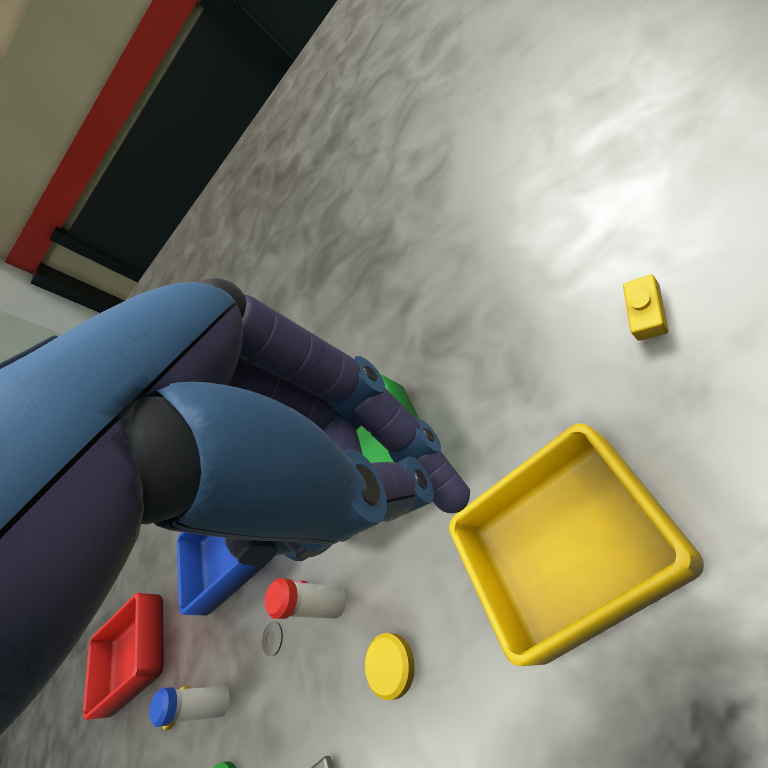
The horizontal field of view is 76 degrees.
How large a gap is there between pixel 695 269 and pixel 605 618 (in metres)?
0.230

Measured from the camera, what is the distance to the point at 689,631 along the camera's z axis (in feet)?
0.864

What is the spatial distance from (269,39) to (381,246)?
1.943m

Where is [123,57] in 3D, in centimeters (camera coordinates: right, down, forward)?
(-103.8, -130.1, 196.6)

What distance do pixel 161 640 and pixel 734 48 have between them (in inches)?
31.68

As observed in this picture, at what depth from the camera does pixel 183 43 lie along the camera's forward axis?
1979 mm

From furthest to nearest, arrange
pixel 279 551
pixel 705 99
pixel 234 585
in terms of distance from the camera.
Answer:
pixel 234 585
pixel 705 99
pixel 279 551

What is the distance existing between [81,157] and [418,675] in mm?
2542

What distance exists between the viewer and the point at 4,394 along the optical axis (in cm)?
7.0

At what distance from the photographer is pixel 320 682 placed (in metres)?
0.418

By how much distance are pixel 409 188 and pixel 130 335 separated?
1.807 ft

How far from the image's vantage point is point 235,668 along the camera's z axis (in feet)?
1.631

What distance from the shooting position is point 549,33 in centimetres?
51.5

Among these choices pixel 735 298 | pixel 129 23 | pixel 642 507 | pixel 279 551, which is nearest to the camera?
pixel 279 551

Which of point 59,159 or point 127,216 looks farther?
point 127,216

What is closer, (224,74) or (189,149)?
(224,74)

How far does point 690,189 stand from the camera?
350 mm

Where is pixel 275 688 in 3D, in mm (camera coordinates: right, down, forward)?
(-99, 278, 451)

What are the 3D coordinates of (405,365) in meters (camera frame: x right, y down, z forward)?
(0.021, -0.018, 0.485)

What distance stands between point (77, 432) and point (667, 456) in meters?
0.318

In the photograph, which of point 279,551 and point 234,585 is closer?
point 279,551

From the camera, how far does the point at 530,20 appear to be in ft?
1.787

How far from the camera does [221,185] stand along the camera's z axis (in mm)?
1087
